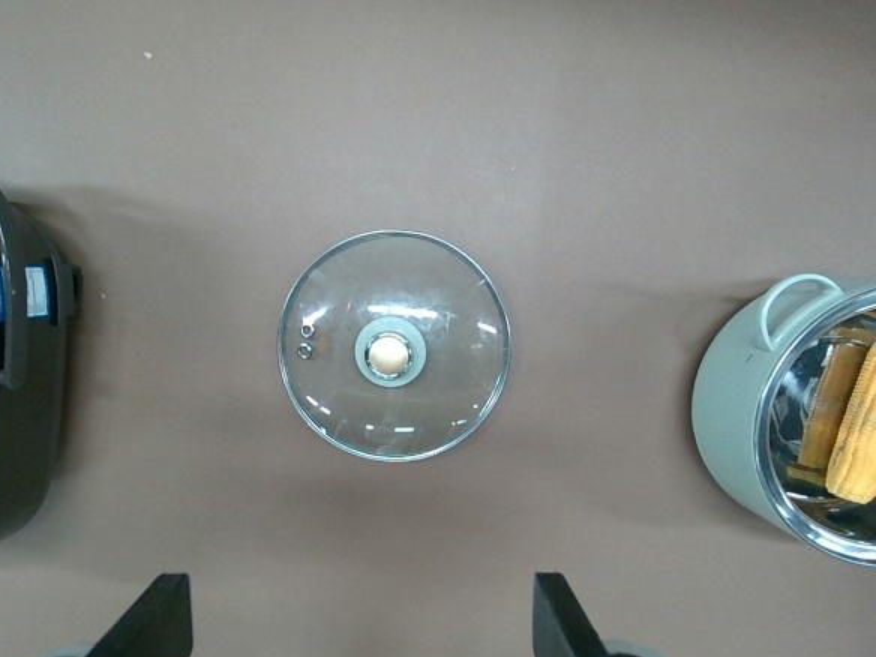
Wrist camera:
> Tell me how to nudge the arm so it's aiming right at the lid located at x=393, y=329. Answer in centimeters.
right by 0.3; up by 6.3
> What is the depth gap between the gripper fingertips and the lid located at x=393, y=329, along the approach direction only, in centimeters?
40.9
